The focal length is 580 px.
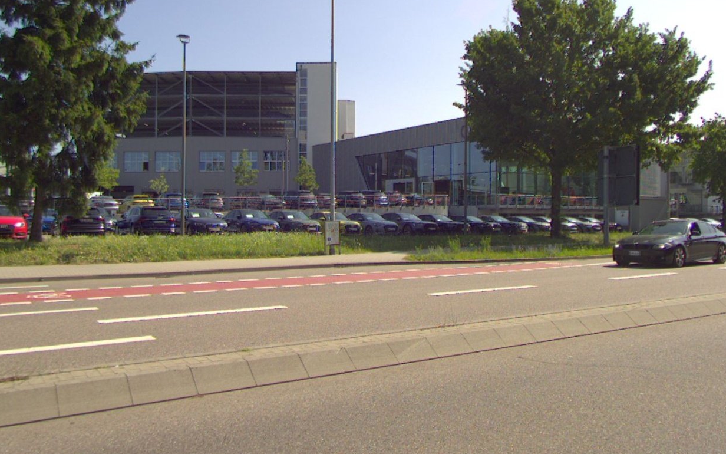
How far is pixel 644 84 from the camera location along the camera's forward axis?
99.5 feet

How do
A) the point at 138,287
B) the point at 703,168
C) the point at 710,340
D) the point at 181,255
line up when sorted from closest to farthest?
the point at 710,340
the point at 138,287
the point at 181,255
the point at 703,168

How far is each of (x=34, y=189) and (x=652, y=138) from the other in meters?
33.0

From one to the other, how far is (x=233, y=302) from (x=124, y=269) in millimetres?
7979

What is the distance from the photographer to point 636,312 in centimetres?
821

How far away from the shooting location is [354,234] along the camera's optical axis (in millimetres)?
26900

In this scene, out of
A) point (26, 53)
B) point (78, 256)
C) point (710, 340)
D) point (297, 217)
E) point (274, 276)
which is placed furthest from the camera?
point (297, 217)

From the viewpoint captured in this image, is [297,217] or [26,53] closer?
[26,53]

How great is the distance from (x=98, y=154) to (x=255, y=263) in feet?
20.9

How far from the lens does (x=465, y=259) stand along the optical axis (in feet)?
67.7

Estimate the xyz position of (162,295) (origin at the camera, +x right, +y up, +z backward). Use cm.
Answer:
(-354, -117, -995)

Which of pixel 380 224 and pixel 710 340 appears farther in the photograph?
pixel 380 224

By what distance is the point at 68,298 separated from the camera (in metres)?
9.44

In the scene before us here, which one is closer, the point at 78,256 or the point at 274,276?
the point at 274,276

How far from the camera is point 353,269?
53.8 feet

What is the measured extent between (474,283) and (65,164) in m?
14.0

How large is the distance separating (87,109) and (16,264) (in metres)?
5.72

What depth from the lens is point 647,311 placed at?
27.0 ft

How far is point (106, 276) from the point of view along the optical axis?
47.0ft

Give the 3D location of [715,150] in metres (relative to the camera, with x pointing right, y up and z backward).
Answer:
(26.15, 5.58, -46.27)

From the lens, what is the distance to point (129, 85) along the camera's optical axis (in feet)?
62.7

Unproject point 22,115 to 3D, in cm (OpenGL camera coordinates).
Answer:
(-1042, 326, -1667)

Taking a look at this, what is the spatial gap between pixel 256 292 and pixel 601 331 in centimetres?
600
